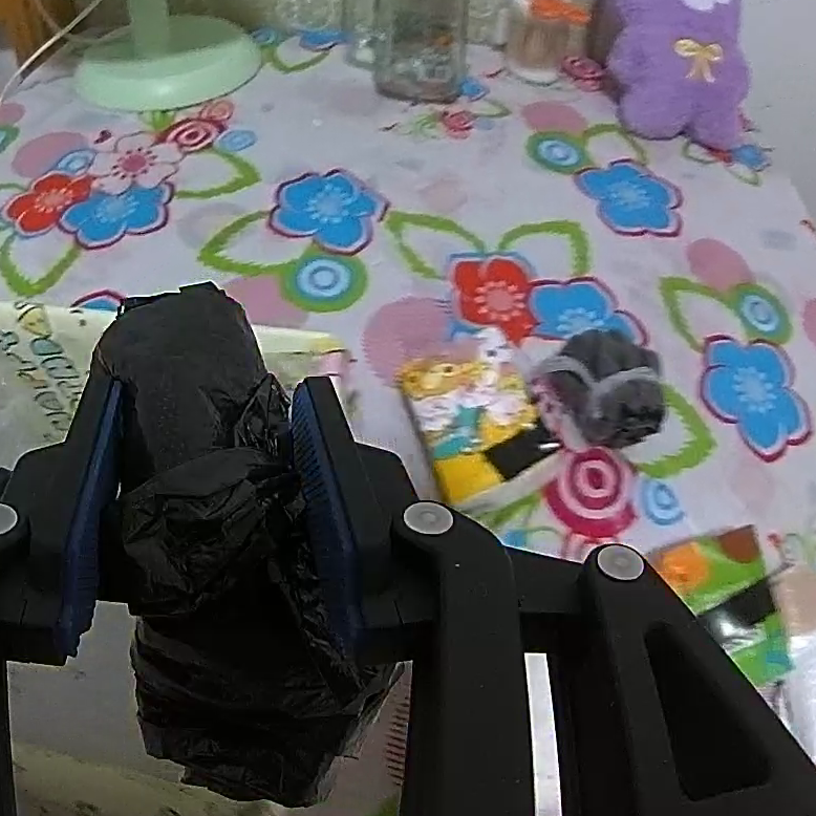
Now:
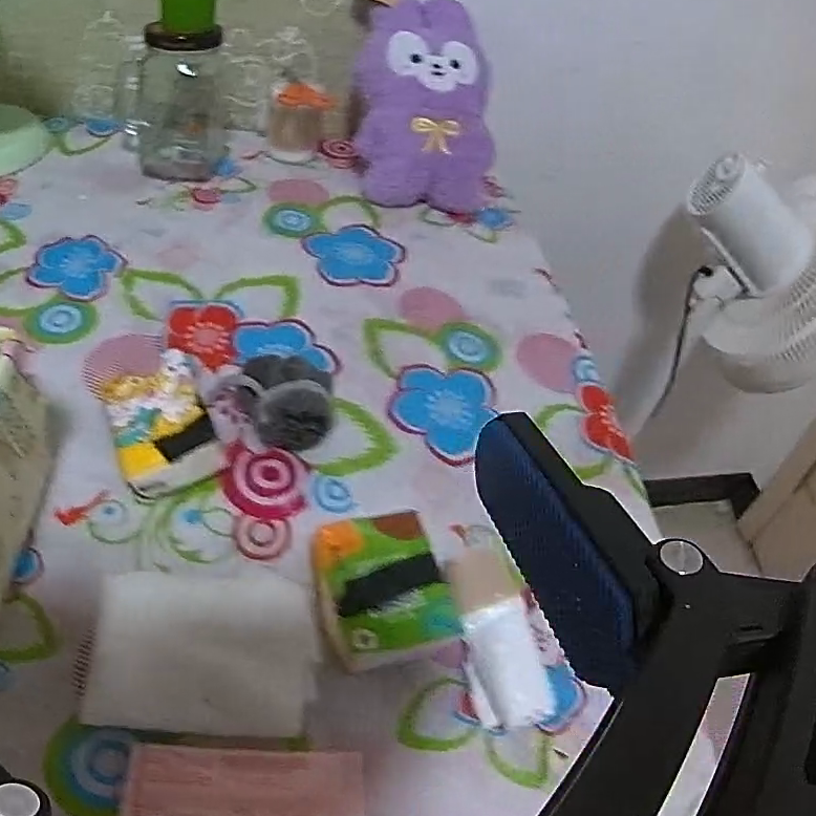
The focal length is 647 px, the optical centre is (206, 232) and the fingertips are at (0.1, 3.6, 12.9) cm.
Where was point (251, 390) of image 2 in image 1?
[576, 377]
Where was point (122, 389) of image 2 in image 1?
[430, 380]
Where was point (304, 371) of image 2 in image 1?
[634, 354]
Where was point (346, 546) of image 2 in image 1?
[693, 575]
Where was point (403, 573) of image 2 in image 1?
[746, 604]
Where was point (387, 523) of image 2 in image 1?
[729, 543]
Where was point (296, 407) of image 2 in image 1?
[635, 402]
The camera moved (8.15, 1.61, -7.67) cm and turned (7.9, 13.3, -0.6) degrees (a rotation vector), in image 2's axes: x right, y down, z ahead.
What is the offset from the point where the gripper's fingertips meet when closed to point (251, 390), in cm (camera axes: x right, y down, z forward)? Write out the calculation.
Same point in image 1: (576, 377)
Lens distortion: too large to triangulate
Estimated depth ~ 35.2 cm
Right of the camera ~ 2.5 cm
Down from the camera ~ 8.8 cm
From the fingertips = (right, down, depth) - fingertips = (2.5, 8.8, 35.2) - (0.1, 3.6, 12.9) = (2.4, 5.2, 22.3) cm
Would closing now pinch that exact spot? no
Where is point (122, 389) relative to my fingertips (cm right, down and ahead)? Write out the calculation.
Same point in image 1: (430, 380)
Lens distortion: too large to triangulate
Estimated depth ~ 34.6 cm
Right of the camera ~ -4.6 cm
Down from the camera ~ 8.6 cm
From the fingertips = (right, down, depth) - fingertips = (-4.6, 8.6, 34.6) - (0.1, 3.6, 12.9) = (-4.7, 5.0, 21.7) cm
Would closing now pinch that exact spot? no
